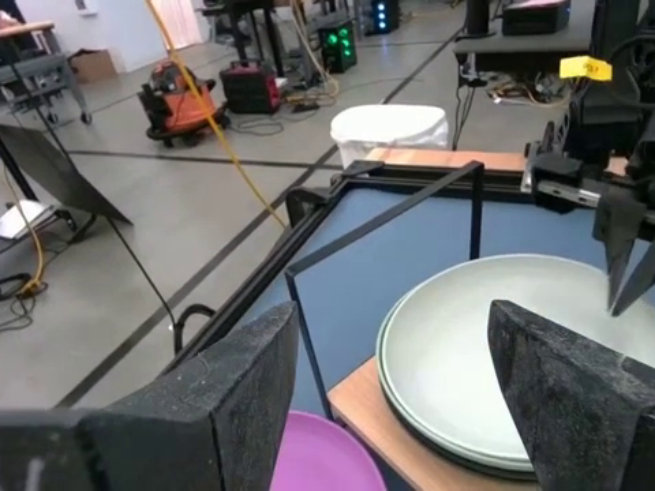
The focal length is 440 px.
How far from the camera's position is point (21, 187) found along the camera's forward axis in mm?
2947

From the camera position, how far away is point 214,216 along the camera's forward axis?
2.69m

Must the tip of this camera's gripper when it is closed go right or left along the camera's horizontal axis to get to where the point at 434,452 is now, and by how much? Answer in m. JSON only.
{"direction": "right", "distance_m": 0.053}

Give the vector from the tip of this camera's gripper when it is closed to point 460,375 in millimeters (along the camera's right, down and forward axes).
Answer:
(87, 81, 228)

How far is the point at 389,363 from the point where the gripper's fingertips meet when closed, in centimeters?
23.3

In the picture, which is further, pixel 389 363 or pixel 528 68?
pixel 528 68

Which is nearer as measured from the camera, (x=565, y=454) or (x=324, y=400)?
(x=565, y=454)

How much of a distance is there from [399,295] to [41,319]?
2194 millimetres

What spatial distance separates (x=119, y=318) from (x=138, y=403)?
7.257ft

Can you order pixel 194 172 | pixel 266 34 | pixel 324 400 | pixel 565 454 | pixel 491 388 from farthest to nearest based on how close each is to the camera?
1. pixel 266 34
2. pixel 194 172
3. pixel 324 400
4. pixel 491 388
5. pixel 565 454

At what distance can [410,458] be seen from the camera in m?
0.31

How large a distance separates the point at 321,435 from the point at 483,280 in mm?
193

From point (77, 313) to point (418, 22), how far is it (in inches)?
223.67

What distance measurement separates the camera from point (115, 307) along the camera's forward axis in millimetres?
2130

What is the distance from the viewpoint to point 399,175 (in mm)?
757

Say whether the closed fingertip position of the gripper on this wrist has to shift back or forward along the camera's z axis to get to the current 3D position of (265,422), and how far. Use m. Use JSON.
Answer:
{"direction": "back", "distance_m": 0.027}

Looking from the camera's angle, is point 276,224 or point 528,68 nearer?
point 528,68

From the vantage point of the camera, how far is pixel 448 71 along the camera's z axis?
436.4 cm

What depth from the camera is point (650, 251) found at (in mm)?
284

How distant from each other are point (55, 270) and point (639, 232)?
2809mm

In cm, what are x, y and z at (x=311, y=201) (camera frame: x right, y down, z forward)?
(-2.4, -7.1, 71.2)

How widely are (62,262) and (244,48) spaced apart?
2.88 meters

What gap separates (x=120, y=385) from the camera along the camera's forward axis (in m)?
1.70

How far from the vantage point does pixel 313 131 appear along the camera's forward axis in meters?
3.62

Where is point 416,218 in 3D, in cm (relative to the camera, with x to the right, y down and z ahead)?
(13.4, -4.0, 65.5)

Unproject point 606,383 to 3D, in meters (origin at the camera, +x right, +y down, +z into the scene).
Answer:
(0.041, 0.020, 0.062)

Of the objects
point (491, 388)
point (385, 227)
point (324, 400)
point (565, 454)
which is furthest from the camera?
point (385, 227)
